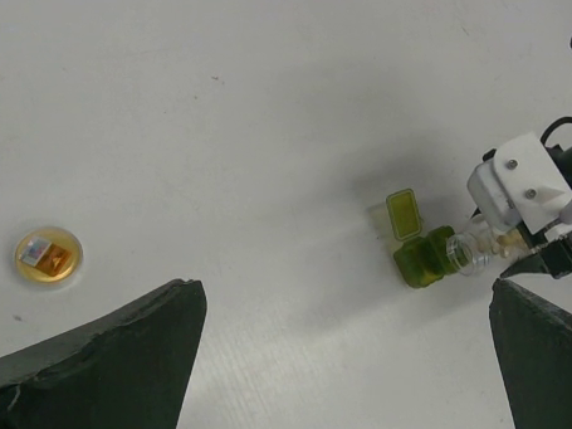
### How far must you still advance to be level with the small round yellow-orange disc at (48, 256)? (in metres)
approximately 0.101 m

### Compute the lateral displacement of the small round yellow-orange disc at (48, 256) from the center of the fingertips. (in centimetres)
18.9 cm to the left

